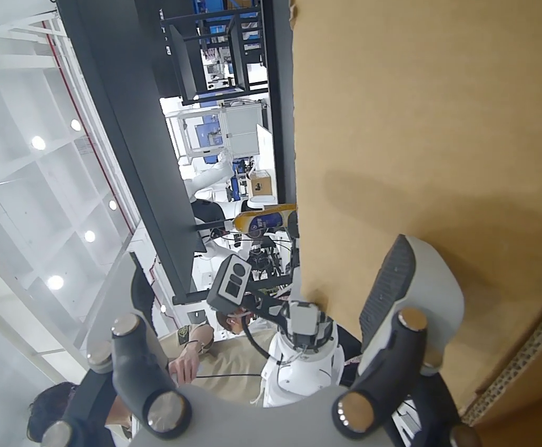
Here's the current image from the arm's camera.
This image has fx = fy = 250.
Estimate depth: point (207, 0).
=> 2.540m.
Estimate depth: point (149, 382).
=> 0.064m.
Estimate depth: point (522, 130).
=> 0.072m.
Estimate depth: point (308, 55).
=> 0.139m.
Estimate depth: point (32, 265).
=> 3.563m.
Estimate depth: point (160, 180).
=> 0.553m.
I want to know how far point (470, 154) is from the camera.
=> 0.087m.
